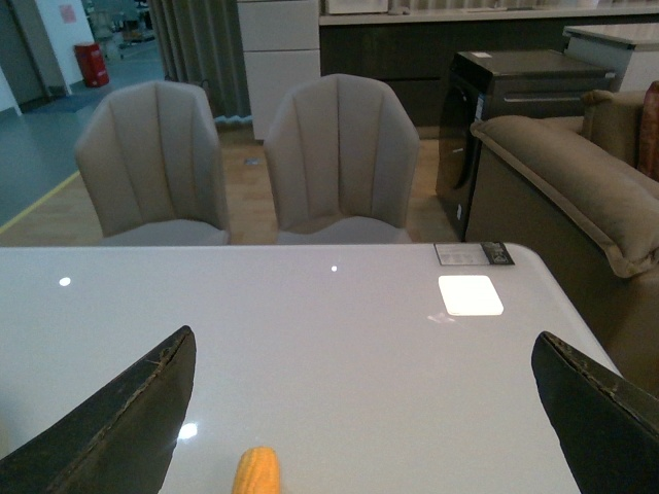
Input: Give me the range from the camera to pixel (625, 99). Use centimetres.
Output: 140.3 centimetres
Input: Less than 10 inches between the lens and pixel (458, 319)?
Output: no
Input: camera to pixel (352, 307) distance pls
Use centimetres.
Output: 67.8 centimetres
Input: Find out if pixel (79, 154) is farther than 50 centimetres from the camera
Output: yes
